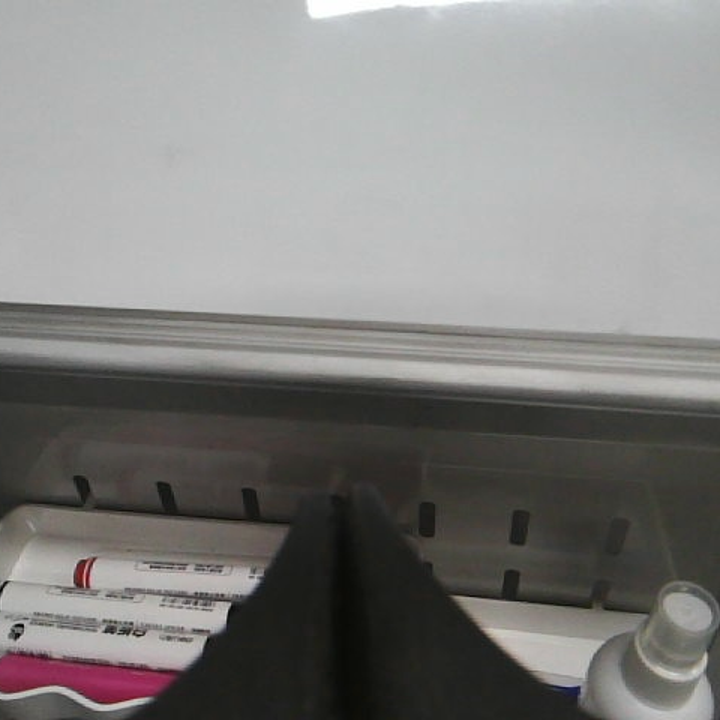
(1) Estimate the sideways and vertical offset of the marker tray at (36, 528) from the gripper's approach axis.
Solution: The sideways and vertical offset from the gripper's axis to the marker tray at (36, 528) is 14.2 cm left and 13.3 cm down.
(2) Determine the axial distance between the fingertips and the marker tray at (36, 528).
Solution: The approach-axis offset between the TCP and the marker tray at (36, 528) is 20.0 cm.
